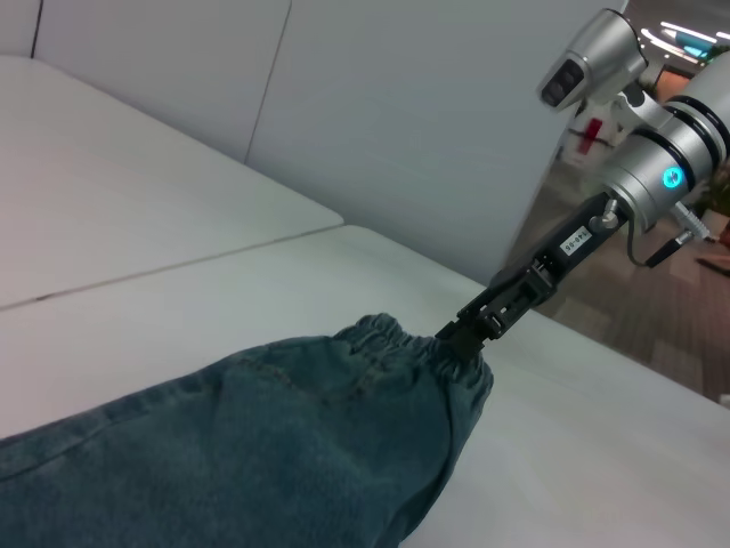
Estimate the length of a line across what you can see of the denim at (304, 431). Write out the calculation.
Real size ~ 26.0 cm
Edge pixels: (30, 431), (470, 431)
Size in pixels = 470 - 30 = 440 px
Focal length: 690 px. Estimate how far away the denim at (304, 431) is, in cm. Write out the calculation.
Distance from the camera = focal length * real size / size in pixels = 690 * 26.0 / 440 = 40.8 cm
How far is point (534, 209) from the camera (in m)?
0.821
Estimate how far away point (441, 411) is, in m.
0.453
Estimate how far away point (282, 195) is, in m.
0.847
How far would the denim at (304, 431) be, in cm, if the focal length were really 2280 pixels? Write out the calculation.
Distance from the camera = focal length * real size / size in pixels = 2280 * 26.0 / 440 = 134.7 cm
